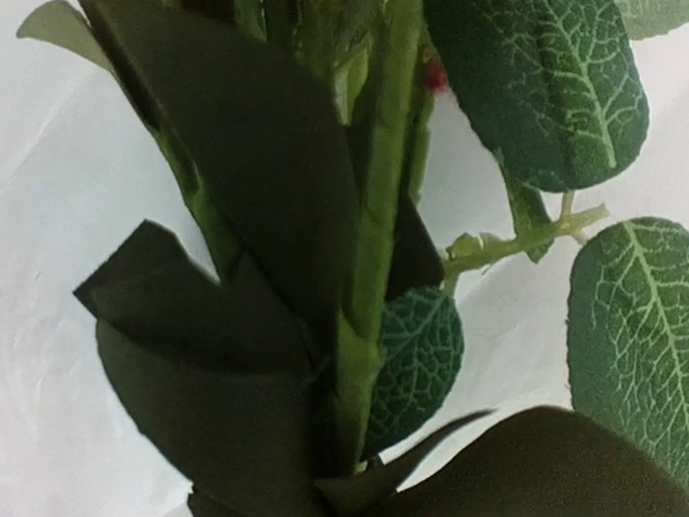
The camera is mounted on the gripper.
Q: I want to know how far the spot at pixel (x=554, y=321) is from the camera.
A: 0.127 m
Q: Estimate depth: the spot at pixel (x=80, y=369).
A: 0.136 m
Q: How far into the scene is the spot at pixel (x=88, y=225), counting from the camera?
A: 0.132 m
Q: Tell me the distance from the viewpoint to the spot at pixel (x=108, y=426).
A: 0.137 m
